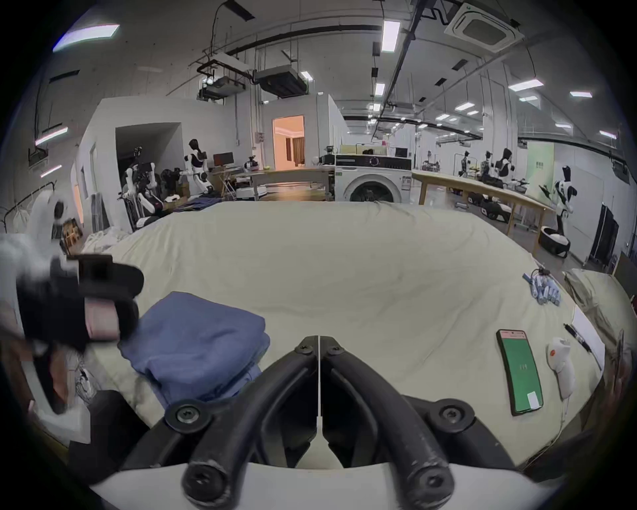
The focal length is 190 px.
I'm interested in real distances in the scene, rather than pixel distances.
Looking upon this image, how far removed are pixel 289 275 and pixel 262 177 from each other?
4.734ft

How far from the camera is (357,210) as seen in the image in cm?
84.9

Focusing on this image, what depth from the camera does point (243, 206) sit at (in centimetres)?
104.9

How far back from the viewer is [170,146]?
3.541 meters

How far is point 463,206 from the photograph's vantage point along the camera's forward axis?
11.503 ft

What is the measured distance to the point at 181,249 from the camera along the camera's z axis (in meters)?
0.528

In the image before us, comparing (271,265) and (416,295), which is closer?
(416,295)

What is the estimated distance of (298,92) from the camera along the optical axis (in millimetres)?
4562

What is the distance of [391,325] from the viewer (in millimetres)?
274

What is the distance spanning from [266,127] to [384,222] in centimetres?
681.2

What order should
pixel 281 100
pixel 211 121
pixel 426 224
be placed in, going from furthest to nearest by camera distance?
1. pixel 281 100
2. pixel 211 121
3. pixel 426 224

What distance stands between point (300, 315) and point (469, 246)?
0.588m

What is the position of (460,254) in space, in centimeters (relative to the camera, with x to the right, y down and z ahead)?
(42.1, -0.2, 45.7)

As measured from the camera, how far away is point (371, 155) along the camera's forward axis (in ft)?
4.025

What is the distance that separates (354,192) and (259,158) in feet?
18.674

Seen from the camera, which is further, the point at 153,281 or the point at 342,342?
the point at 153,281

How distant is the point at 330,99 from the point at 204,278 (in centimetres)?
709.8

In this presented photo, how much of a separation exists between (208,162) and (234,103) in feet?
7.863

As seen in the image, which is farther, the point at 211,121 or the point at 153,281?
the point at 211,121

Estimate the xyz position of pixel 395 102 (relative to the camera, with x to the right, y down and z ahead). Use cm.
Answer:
(321.5, -637.3, 577.6)

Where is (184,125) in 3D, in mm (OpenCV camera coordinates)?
(-3523, -3430, 3353)

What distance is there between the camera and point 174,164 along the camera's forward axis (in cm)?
377.0

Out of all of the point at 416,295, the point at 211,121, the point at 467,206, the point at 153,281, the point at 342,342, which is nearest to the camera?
the point at 342,342
